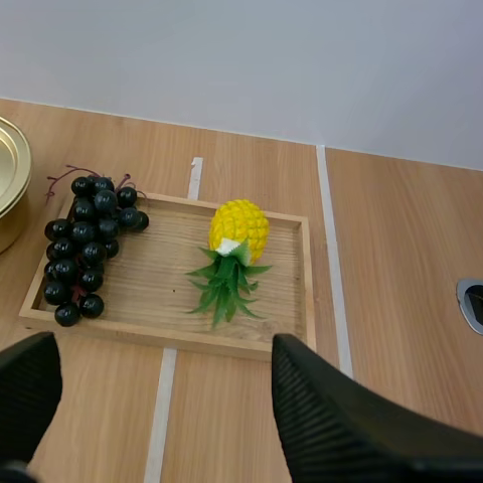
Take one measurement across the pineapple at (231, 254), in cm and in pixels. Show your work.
Physical size: about 12.1 cm
Edges: (218, 323), (243, 199)
Apparent size = sqrt((243 - 218)^2 + (323 - 199)^2) = 126 px
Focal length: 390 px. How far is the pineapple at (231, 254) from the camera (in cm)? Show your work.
Depth = focal length * physical size / apparent size = 390 * 12.1 / 126 = 37.5 cm
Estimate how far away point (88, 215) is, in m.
0.355
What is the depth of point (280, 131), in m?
0.524
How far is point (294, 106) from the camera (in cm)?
49.0
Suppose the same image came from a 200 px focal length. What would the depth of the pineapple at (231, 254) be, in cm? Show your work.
Depth = focal length * physical size / apparent size = 200 * 12.1 / 126 = 19.2 cm
